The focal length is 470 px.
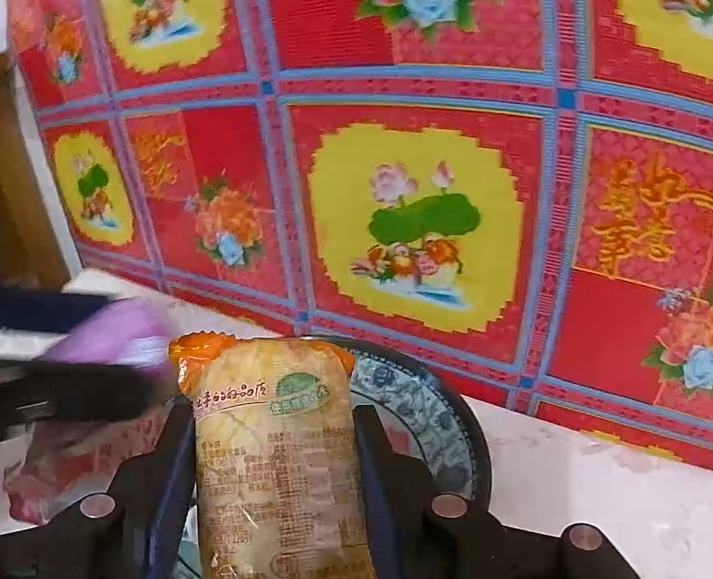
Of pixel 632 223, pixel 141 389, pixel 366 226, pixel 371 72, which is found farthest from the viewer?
pixel 366 226

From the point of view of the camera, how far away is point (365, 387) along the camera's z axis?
0.811 feet

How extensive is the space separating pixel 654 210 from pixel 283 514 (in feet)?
0.59

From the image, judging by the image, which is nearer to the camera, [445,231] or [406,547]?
[406,547]

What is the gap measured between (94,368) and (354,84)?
165 mm

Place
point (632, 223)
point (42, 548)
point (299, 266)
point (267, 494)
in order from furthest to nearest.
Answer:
point (299, 266), point (632, 223), point (267, 494), point (42, 548)

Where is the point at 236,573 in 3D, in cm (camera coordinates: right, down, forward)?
(-2.3, 6.1, 8.4)

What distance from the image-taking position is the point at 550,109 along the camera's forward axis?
0.17 m

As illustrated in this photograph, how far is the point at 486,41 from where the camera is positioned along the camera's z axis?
6.53 inches

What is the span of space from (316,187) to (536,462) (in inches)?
7.12

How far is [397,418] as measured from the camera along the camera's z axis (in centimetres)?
22.8

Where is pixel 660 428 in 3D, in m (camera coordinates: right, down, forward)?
(0.170, 0.072, 0.208)

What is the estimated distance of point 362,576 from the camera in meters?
0.09

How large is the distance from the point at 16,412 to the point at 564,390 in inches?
9.65

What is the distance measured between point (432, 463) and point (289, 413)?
12.1cm

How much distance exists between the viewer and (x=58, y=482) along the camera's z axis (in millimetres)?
128

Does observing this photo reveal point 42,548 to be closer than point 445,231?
Yes

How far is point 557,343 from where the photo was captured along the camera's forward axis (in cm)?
22.1

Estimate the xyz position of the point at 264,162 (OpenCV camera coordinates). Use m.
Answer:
(-0.051, -0.072, 0.255)

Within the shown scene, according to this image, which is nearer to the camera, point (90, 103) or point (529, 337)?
point (529, 337)

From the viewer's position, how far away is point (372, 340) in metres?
0.29

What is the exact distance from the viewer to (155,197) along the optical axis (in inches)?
12.66

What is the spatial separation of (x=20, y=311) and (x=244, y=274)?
0.18m
